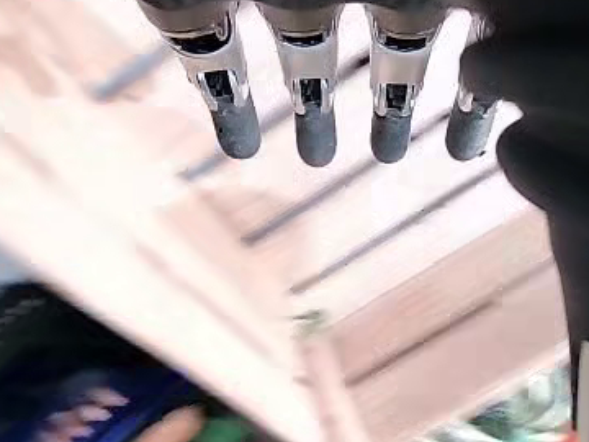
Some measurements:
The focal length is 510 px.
- Pixel x=437, y=25 — depth in mm?
- It's roughly 123mm from the lens.
- Along the viewing direction, how far away is pixel x=388, y=84 in mm?
- Pixel x=388, y=84 sits about 147mm away.
- Now determine: pixel x=195, y=172 or pixel x=409, y=287, which is farther from the camera?
- Pixel x=409, y=287, by depth.
- Please determine how far apart pixel x=195, y=172 and pixel x=395, y=292 are. Give it in mm.
- Best guess: 233mm.
- From where this photo was taken, how far away is pixel x=357, y=387 in mm?
- Estimated at 446mm.
- depth of pixel x=274, y=280
Give it in mm.
- It's about 440mm away.
